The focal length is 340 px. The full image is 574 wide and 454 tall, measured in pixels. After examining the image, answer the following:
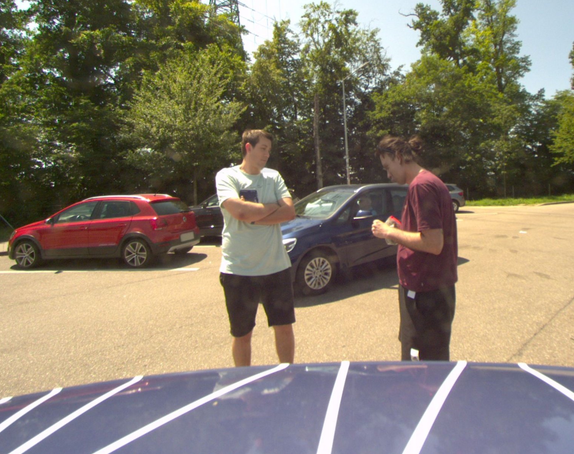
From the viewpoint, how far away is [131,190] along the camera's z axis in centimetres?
2201

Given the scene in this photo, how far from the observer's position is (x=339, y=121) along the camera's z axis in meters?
28.9

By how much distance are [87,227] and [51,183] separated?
15819 mm

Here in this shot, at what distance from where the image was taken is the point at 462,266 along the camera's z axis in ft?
5.42

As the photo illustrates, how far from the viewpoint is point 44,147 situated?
22100 millimetres

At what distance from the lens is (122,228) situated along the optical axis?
7591 mm

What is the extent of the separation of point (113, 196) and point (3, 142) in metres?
8.11

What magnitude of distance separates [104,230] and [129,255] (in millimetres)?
710

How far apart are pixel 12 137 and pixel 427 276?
16.9m

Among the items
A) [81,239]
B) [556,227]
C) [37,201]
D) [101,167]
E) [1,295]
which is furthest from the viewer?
[101,167]

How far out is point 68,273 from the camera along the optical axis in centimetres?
838

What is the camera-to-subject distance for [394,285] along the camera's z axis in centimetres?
185

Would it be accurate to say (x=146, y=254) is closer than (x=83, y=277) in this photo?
Yes

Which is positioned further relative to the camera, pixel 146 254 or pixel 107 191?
pixel 107 191

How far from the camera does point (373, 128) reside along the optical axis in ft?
83.2

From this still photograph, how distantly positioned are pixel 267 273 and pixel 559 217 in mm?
15953

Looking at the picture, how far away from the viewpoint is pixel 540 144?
100 ft

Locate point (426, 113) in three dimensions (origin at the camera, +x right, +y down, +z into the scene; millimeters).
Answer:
(10477, -8332, 23505)

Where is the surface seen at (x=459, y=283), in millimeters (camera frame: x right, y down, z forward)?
(925, 304, 1733)

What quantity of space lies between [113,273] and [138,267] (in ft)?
2.33

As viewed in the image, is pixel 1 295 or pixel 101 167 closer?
pixel 1 295

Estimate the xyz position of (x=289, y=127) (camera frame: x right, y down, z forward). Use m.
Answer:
(0.39, -7.09, 24.34)

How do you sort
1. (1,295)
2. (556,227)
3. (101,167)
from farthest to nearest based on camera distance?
(101,167)
(556,227)
(1,295)
